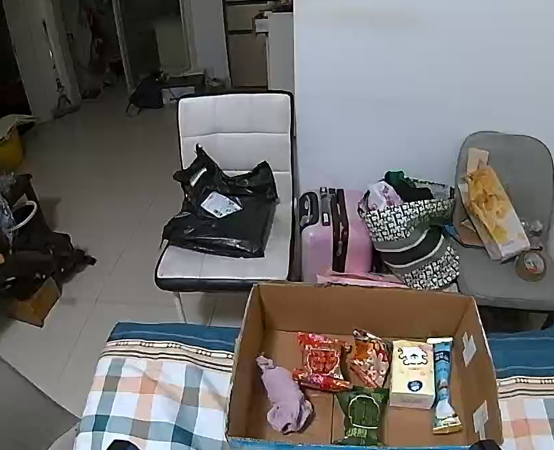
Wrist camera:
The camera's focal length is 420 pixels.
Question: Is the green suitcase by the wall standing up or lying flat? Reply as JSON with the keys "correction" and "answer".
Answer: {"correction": "The suitcase is pink, not green.", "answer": "standing up"}

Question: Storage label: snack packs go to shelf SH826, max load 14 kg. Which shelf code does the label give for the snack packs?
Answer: The label gives shelf SH826 for the snack packs.

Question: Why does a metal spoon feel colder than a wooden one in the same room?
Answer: Metal conducts heat away from your hand faster than wood does.

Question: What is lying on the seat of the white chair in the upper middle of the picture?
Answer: A black plastic bag

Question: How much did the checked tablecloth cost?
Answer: Can't tell from the photo.

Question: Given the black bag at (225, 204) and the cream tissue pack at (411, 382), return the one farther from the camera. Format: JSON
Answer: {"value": "black bag"}

